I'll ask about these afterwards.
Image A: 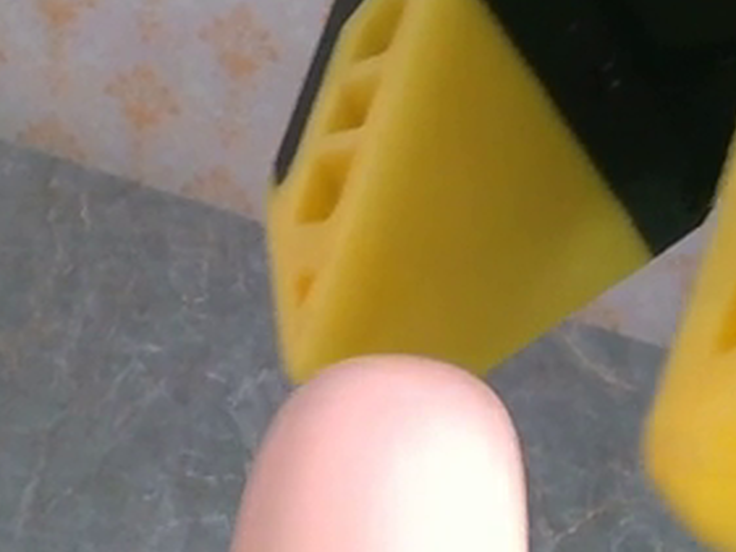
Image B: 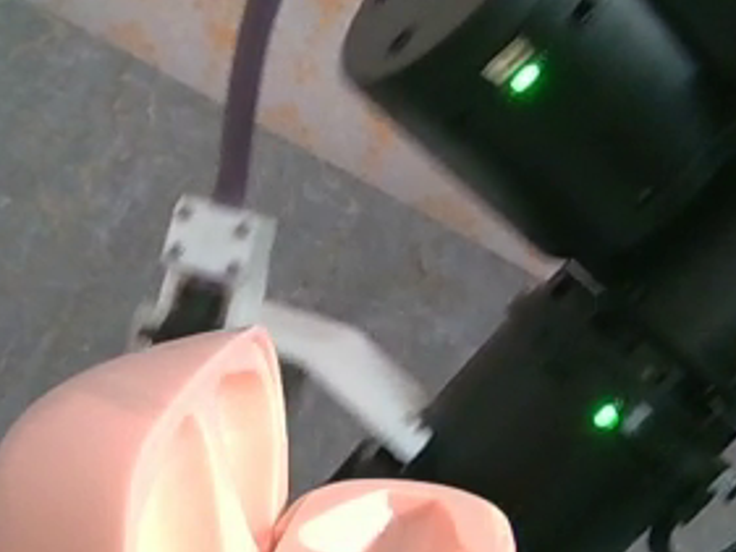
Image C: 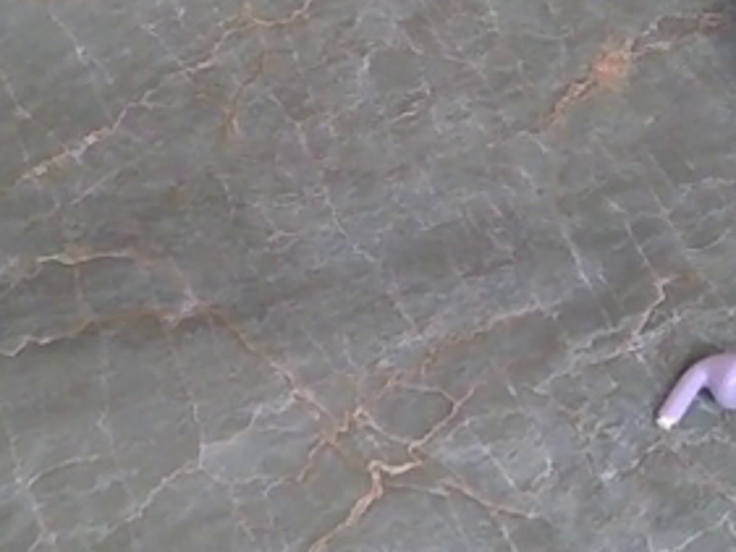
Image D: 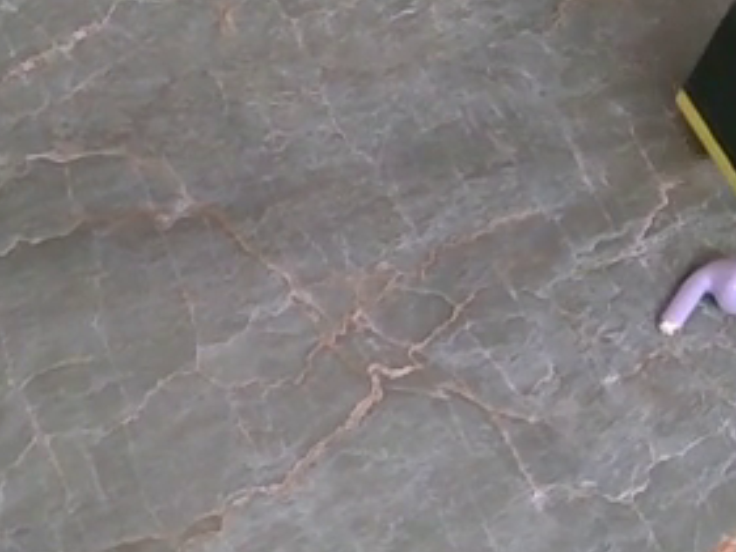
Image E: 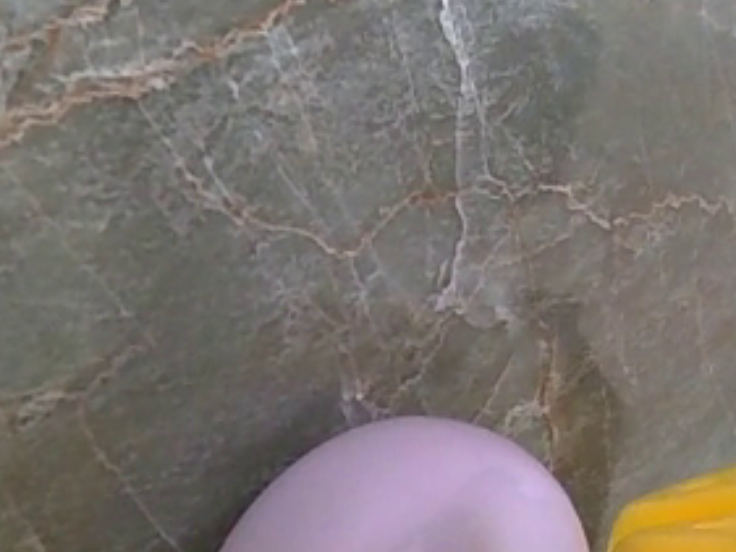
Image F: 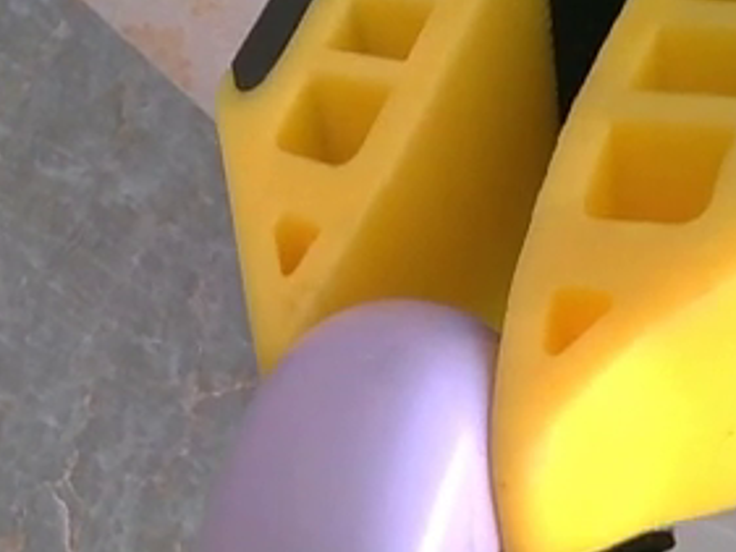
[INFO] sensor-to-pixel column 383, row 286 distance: 0.100 metres
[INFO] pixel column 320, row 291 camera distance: 0.091 metres
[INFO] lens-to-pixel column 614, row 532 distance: 0.088 metres
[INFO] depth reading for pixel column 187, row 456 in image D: 0.250 metres
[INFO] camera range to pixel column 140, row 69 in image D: 0.272 metres
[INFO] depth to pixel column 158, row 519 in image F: 0.464 metres
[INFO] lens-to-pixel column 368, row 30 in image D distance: 0.294 metres
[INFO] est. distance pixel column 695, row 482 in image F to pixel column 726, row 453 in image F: 0.004 metres
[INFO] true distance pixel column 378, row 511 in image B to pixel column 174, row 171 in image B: 0.557 metres
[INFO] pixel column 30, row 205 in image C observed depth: 0.270 metres
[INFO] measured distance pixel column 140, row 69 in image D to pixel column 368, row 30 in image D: 0.065 metres
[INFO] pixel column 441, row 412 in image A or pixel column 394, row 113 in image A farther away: pixel column 394, row 113 in image A
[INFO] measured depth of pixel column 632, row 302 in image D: 0.294 metres
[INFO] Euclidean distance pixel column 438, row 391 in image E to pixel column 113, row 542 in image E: 0.043 metres
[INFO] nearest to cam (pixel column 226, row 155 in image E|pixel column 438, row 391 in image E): pixel column 226, row 155 in image E
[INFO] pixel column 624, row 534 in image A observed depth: 0.526 metres
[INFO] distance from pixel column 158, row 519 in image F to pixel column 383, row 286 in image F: 0.392 metres
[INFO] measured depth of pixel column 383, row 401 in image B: 0.230 metres
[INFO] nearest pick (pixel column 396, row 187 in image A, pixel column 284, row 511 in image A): pixel column 284, row 511 in image A
